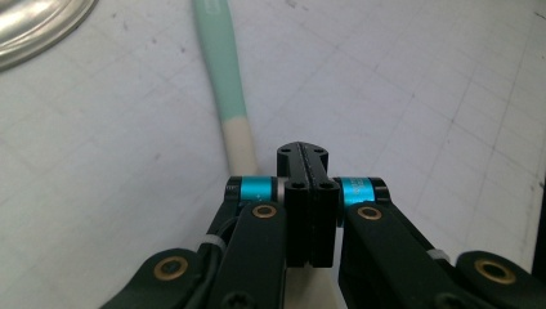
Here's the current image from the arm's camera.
Input: Is the utensil located at (222, 71) less than 8 cm away from where the picture was taken?
Output: no
Input: Find the distance between the point at (253, 59) and the camera. Report lengths in centimetres.
Output: 14
Input: the depth at the point at (269, 161)? Report lengths in centimetres.
Output: 12
Input: Can you tell if the point at (84, 178) is more than 14 cm away from the camera?
Output: no
Input: between the point at (469, 200) and the point at (223, 14) which is further from camera
Output: point at (223, 14)
Input: Estimate how far from the lens the point at (416, 164) is. Report lengths in centimetres.
Output: 13
Input: Please compute the straight-line distance between the utensil located at (222, 71) and the point at (84, 178). Report lengths in centimetres.
Output: 7
